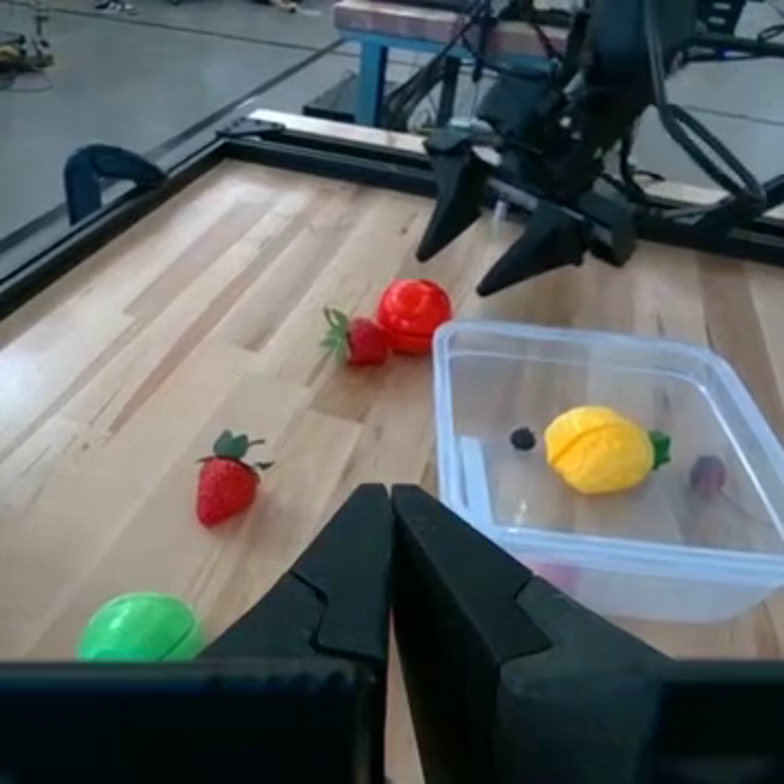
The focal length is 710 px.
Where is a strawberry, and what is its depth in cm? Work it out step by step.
Location: (227, 488)
Edges: (204, 525), (247, 439)
Span in pixels = sqrt((247 - 204)**2 + (525 - 439)**2) = 96 px
Actual span ~ 5.2 cm
Depth = focal length * actual span / span in pixels = 710 * 5.2 / 96 = 38.5 cm
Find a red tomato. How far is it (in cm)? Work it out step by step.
Location: (414, 303)
Edges: (413, 279), (413, 353)
Span in pixels = 353 - 279 = 74 px
Actual span ~ 5.1 cm
Depth = focal length * actual span / span in pixels = 710 * 5.1 / 74 = 48.9 cm
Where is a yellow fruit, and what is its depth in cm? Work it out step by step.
Location: (604, 454)
Edges: (547, 449), (667, 449)
Span in pixels = 667 - 547 = 120 px
Actual span ~ 7.0 cm
Depth = focal length * actual span / span in pixels = 710 * 7.0 / 120 = 41.4 cm
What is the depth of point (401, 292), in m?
0.489
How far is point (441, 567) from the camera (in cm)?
7.7
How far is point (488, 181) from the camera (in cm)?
53.3
